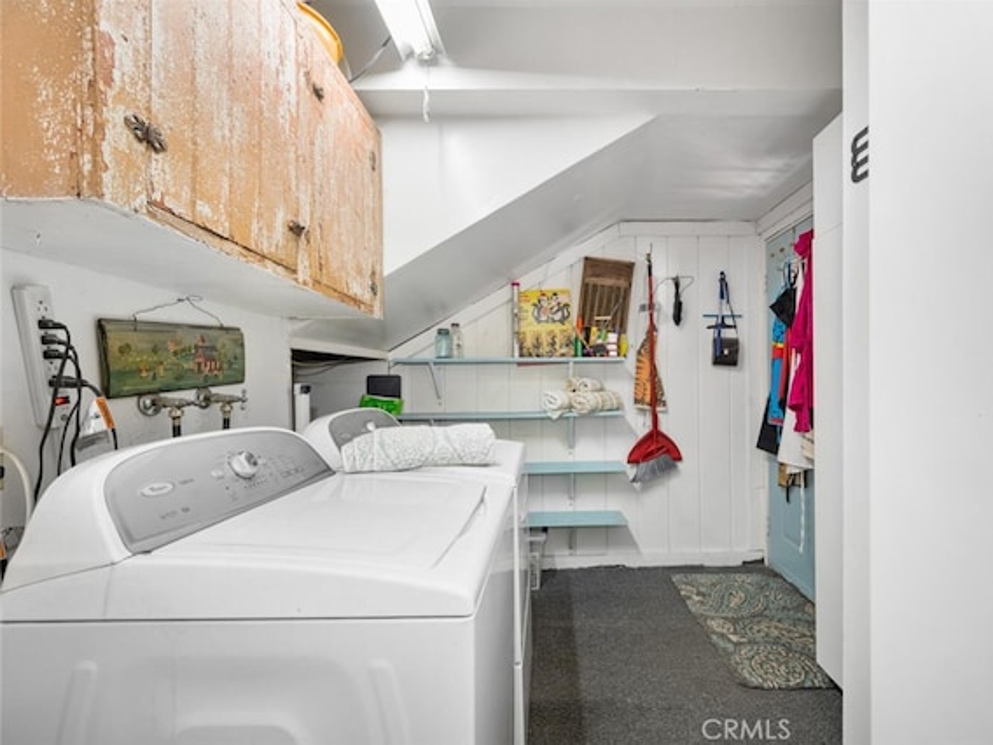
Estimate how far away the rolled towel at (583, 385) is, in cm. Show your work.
Opposite edges: (566, 384), (602, 384)
Real span ≈ 23.1 cm
Apparent span = 602 − 566 = 36 px
Focal length ≈ 460 px
Distance from the camera = focal length × real span ÷ apparent span = 460 × 23.1 ÷ 36 = 295.2 cm
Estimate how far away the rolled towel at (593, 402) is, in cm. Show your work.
Opposite edges: (571, 404), (622, 400)
Real span ≈ 31.2 cm
Apparent span = √((622 − 571)² + (404 − 400)²) = 51 px
Distance from the camera = focal length × real span ÷ apparent span = 460 × 31.2 ÷ 51 = 281.4 cm
